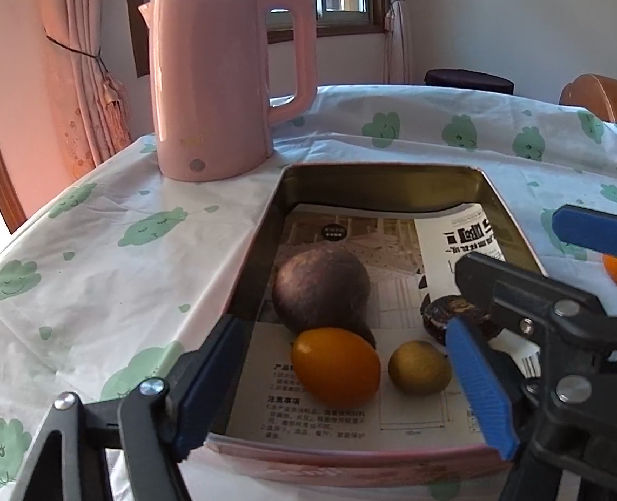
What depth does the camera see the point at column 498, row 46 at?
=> roughly 1.76 metres
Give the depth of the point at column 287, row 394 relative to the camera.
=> roughly 0.15 metres
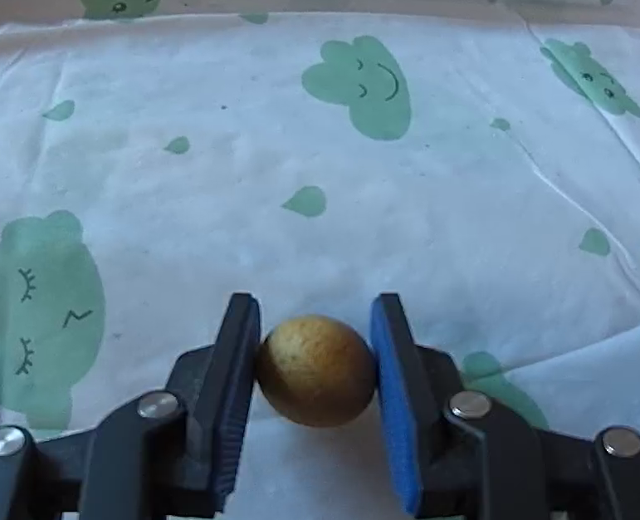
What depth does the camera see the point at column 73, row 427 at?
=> roughly 0.12 metres
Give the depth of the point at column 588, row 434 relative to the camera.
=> roughly 0.13 metres
